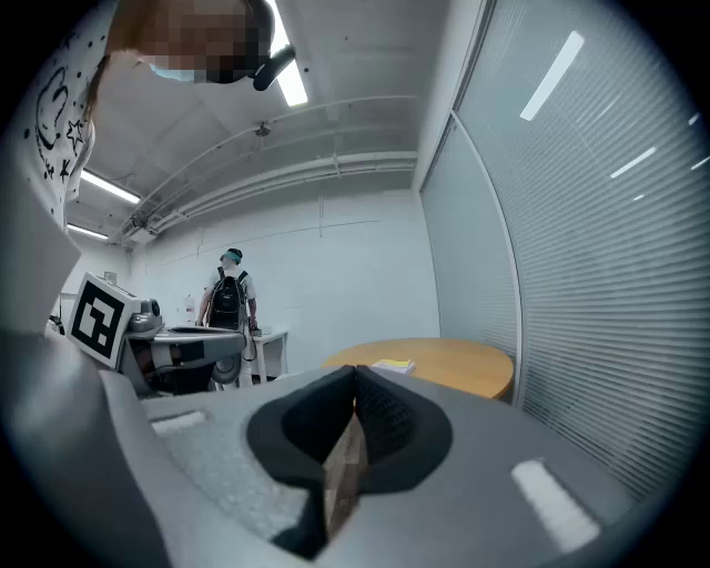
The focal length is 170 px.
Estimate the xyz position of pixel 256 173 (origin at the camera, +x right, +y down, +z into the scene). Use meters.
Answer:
(-1.711, -1.891, 2.340)

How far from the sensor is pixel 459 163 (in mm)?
1026

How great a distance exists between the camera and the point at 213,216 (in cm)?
266.9

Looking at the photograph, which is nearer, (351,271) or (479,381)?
(479,381)

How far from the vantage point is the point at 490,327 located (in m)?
0.91

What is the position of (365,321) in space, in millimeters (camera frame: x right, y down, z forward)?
(127, 497, 2118)

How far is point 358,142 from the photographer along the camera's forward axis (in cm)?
217.0

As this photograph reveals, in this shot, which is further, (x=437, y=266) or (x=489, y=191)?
(x=437, y=266)

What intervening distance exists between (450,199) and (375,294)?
1386mm

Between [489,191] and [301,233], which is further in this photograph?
[301,233]

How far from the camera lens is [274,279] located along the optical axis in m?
2.32

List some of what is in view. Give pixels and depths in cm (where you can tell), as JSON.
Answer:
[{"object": "backpack", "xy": [227, 296]}, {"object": "book", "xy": [392, 365], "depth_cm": 77.2}]

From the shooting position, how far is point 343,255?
227.6 centimetres

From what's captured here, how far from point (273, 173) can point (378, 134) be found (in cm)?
167.7

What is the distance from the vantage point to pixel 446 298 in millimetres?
1587

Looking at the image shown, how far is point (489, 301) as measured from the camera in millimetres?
923

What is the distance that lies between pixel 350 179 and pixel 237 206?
2.15 meters

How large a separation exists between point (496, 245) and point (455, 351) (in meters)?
0.69
